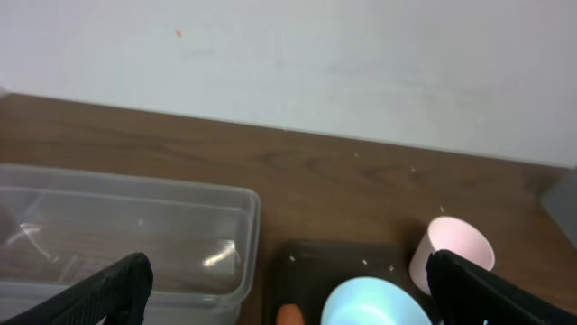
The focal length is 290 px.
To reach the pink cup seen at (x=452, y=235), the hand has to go right.
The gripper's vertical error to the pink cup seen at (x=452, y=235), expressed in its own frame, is 17.0 centimeters down.
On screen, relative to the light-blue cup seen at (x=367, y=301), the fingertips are higher.
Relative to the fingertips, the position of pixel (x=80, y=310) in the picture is lower.
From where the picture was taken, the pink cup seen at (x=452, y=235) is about 36.6 centimeters away.
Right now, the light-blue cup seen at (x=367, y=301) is 30.0 centimeters from the gripper tips.
